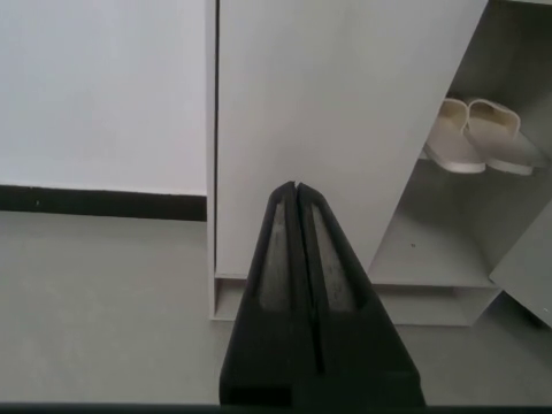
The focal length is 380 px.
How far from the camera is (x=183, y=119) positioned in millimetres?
797

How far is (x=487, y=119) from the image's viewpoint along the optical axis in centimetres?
67.5

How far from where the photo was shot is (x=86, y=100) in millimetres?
755

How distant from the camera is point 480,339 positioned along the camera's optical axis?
0.83 meters

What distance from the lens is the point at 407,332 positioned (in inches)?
32.17

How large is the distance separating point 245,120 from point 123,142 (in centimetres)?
48.3

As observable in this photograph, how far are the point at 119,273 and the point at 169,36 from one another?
512 millimetres

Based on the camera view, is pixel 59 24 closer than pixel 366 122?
No

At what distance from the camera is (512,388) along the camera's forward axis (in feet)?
2.51

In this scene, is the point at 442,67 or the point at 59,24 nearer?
the point at 442,67

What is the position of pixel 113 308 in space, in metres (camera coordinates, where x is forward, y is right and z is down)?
(0.769, -0.342, 0.213)

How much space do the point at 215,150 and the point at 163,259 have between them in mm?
488

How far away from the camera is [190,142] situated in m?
0.83

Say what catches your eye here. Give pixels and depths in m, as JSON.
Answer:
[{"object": "floor", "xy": [48, 299], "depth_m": 0.765}, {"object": "pale slippers", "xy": [481, 136], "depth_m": 0.649}]

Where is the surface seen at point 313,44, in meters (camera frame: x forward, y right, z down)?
(0.398, 0.039, -0.172)

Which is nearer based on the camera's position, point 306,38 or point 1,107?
point 306,38

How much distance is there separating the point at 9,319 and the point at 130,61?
1.853 feet

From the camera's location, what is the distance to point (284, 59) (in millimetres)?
405
